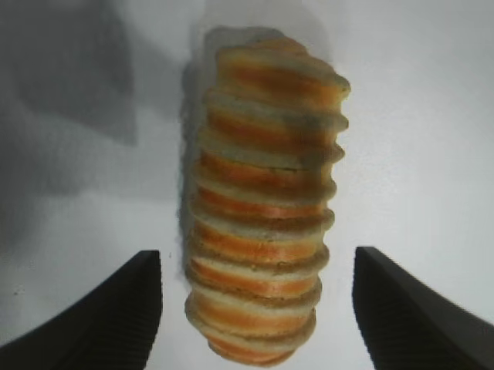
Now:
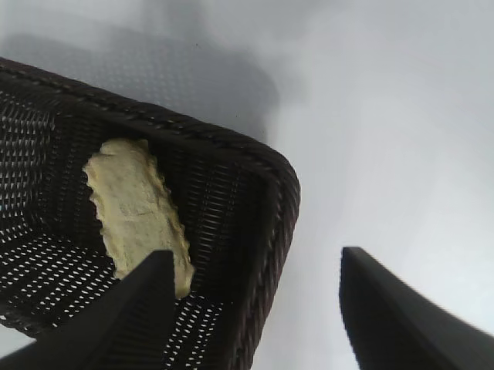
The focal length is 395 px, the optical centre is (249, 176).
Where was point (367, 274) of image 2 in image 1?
on the gripper
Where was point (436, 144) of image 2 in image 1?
out of view
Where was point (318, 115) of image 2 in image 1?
out of view
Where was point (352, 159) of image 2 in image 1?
out of view
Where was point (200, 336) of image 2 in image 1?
out of view
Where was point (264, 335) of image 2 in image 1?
out of view
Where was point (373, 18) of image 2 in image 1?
out of view
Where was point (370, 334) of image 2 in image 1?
on the gripper
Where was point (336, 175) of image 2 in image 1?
out of view
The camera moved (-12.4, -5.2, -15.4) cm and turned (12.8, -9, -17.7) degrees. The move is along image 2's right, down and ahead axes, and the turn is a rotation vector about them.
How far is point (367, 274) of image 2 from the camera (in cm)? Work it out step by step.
Same point in image 1: it moves with the camera, so can't triangulate
Depth by eye ≈ 9.9 cm
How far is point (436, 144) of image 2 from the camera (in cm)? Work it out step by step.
Same point in image 1: out of view, so can't triangulate
Depth by eye ≈ 32.8 cm
